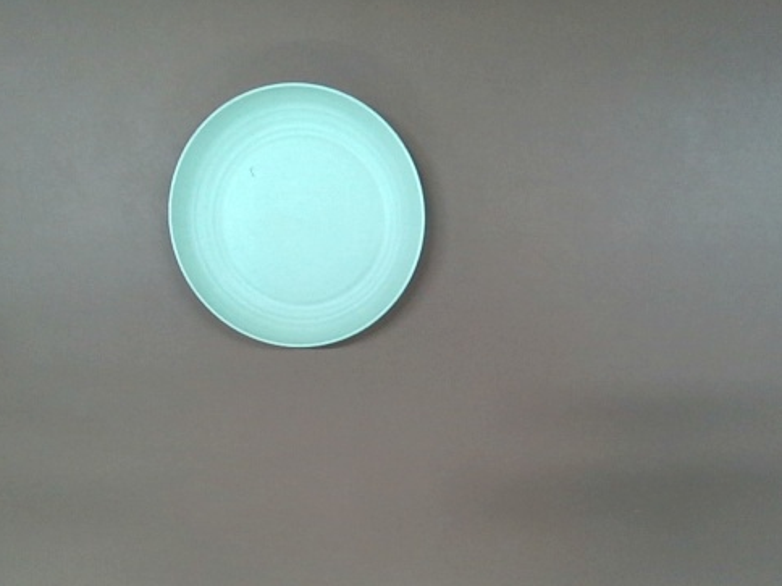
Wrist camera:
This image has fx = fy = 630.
<question>Set the gripper width for the green plate @ (298, 200): how wide is it in inches? Reply in plain English.</question>
<answer>Approximately 8.9 inches.</answer>
